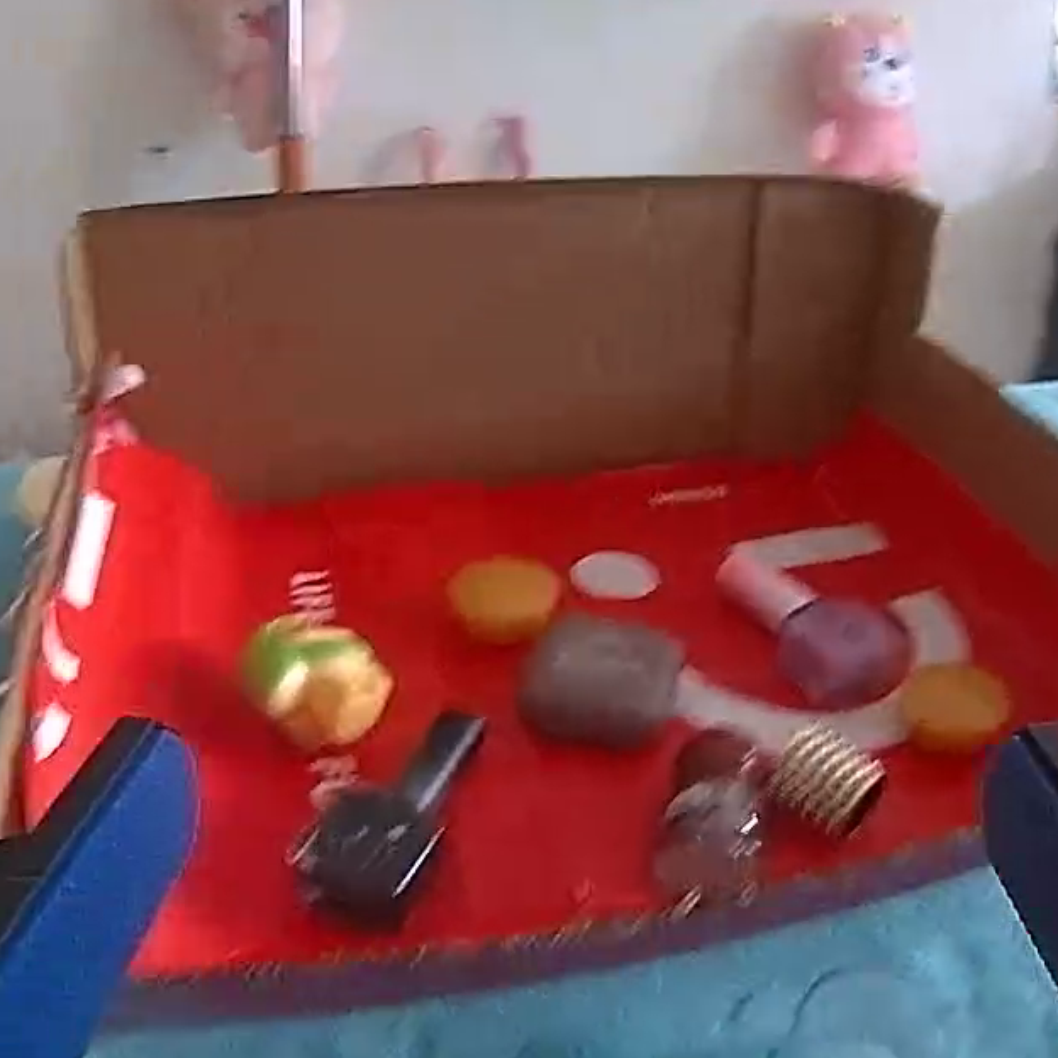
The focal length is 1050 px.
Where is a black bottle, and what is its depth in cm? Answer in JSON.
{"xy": [399, 821], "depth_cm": 26.5}
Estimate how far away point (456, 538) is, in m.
0.42
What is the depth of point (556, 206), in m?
0.42
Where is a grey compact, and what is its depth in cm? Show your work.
Pixel: (602, 685)
Edges: (520, 669), (678, 695)
Span in the image = sqrt((678 - 520)^2 + (695 - 669)^2) = 160 px
Actual span: about 5.0 cm
Distance = focal length * actual span / span in the image = 1050 * 5.0 / 160 = 32.8 cm
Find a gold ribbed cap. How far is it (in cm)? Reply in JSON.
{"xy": [831, 774], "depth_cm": 28.6}
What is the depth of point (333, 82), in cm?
115.9
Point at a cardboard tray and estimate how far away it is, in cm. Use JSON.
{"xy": [492, 312], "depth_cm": 43.1}
